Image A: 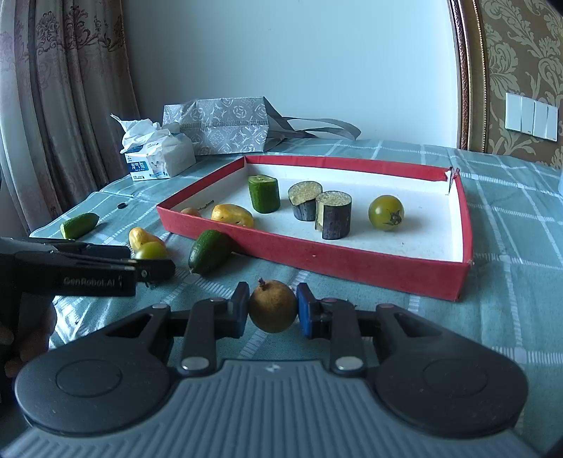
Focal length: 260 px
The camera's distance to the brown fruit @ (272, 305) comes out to 0.120 m.
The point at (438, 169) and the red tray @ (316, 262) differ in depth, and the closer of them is the red tray @ (316, 262).
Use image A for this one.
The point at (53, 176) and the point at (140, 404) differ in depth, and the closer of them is the point at (140, 404).
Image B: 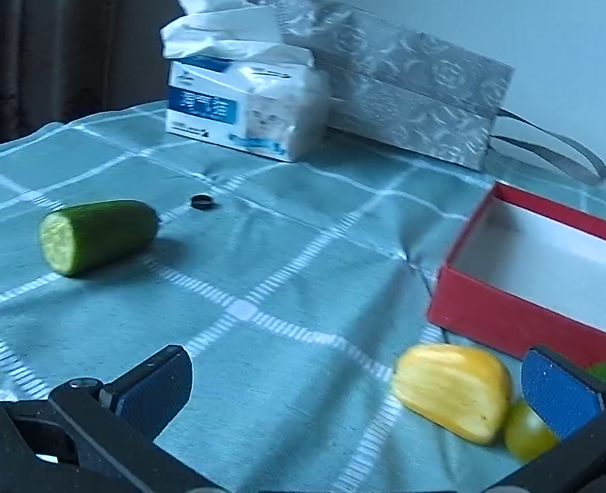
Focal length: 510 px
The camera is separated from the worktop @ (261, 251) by 0.308 m.
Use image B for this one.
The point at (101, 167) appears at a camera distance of 0.373 m.
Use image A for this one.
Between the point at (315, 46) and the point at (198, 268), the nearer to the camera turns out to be the point at (198, 268).
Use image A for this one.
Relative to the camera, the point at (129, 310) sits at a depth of 0.194 m.
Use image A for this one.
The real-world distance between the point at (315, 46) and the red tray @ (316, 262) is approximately 0.691 m.
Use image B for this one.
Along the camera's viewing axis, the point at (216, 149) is 0.442 m out.
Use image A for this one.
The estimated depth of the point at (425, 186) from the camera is 0.288 m.
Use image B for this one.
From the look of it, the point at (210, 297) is 0.259 m from the camera.
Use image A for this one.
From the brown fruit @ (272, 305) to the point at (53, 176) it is 0.999 m.
